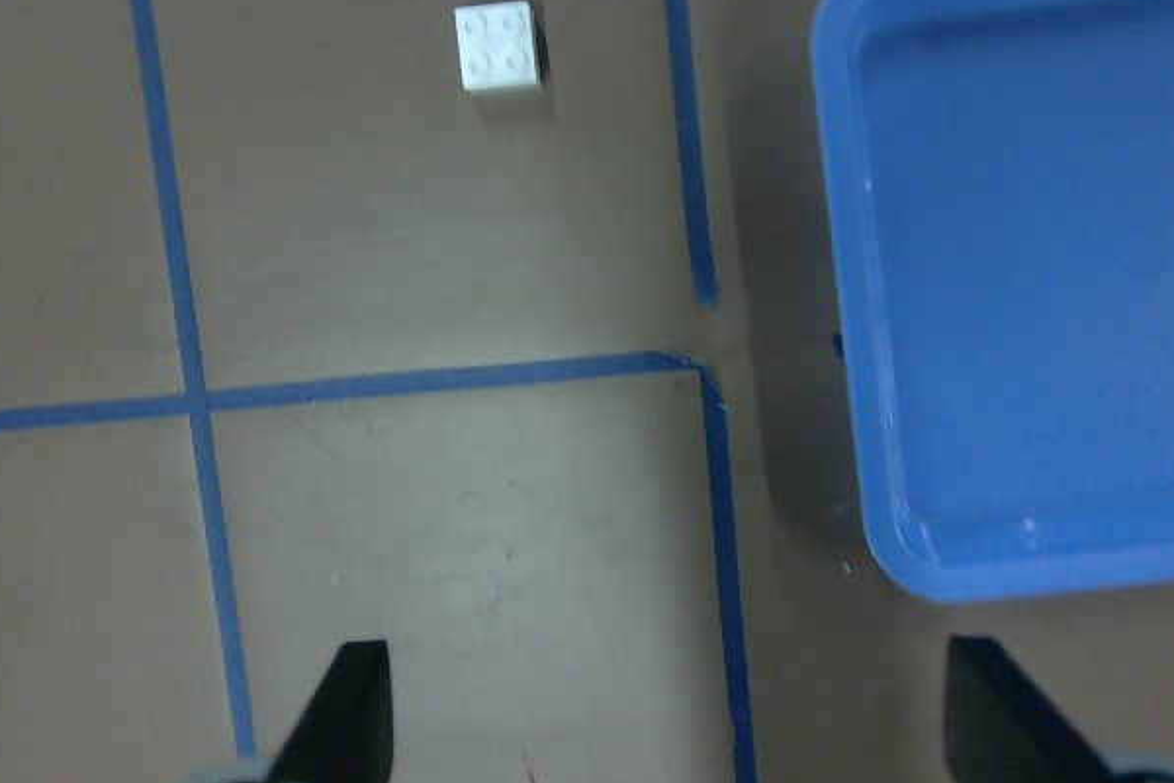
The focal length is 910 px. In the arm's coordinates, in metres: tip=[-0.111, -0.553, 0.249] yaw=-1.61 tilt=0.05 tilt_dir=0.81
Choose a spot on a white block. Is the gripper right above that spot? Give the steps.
White block: pixel (494, 30)
Going straight down, the gripper lands at: (655, 402)
Gap right in the picture ~ -0.068 m
Gap up in the picture ~ 0.166 m
Picture right, in the arm's axes = (cos(yaw), sin(yaw)) = (cos(-1.61), sin(-1.61)) = (-0.039, -0.999)
Picture up, in the arm's axes = (-sin(yaw), cos(yaw)) = (0.999, -0.039)
Move = gap right * picture right + gap up * picture up = -0.068 * (-0.039, -0.999) + 0.166 * (0.999, -0.039) = (0.168, 0.061) m
Goal = tip + move = (-0.111, -0.553) + (0.168, 0.061) = (0.057, -0.492) m
Distance to move = sqrt(0.168**2 + 0.061**2) = 0.179 m
Lined up (within 0.02 m)? 0.179 >= 0.02, so no
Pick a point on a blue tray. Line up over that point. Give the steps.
Blue tray: pixel (1020, 83)
Going straight down, the gripper lands at: (655, 402)
Gap right in the picture ~ 0.161 m
Gap up in the picture ~ 0.139 m
Picture right, in the arm's axes = (cos(yaw), sin(yaw)) = (cos(-1.61), sin(-1.61)) = (-0.039, -0.999)
Picture up, in the arm's axes = (-sin(yaw), cos(yaw)) = (0.999, -0.039)
Move = gap right * picture right + gap up * picture up = 0.161 * (-0.039, -0.999) + 0.139 * (0.999, -0.039) = (0.133, -0.166) m
Goal = tip + move = (-0.111, -0.553) + (0.133, -0.166) = (0.022, -0.719) m
Distance to move = sqrt(0.133**2 + (-0.166)**2) = 0.213 m
Lined up already (within 0.02 m)? 0.213 >= 0.02, so no
